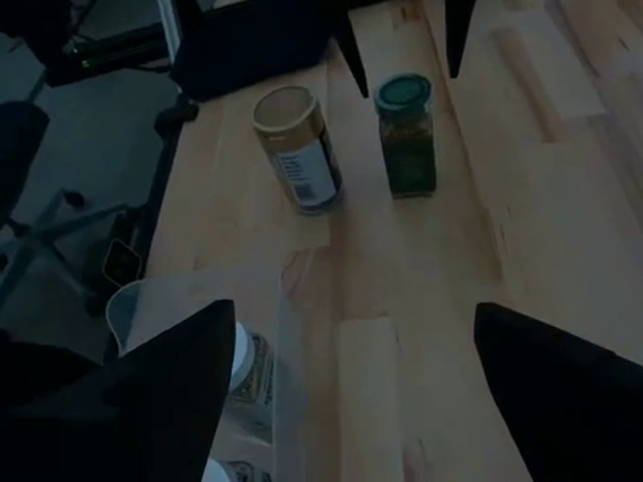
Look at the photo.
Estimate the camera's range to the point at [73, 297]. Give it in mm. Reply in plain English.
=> The point at [73, 297] lies at roughly 1615mm from the camera.
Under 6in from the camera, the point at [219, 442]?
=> No
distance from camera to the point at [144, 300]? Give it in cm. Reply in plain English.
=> The camera is separated from the point at [144, 300] by 42.5cm.
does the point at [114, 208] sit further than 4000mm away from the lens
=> No
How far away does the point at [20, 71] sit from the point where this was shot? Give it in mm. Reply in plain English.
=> From the lens, the point at [20, 71] is about 2924mm away.
